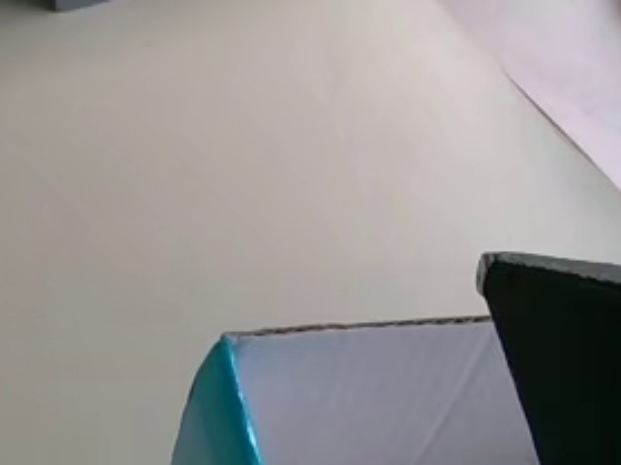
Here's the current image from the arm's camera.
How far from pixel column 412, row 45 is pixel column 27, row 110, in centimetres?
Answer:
18.1 centimetres
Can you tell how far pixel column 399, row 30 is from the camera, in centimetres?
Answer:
41.4 centimetres
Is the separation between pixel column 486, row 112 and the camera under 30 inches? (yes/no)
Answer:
yes
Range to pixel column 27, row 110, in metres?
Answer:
0.311 metres
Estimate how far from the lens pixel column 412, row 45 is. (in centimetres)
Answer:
40.7 centimetres
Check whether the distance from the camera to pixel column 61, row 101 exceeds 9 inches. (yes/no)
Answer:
yes
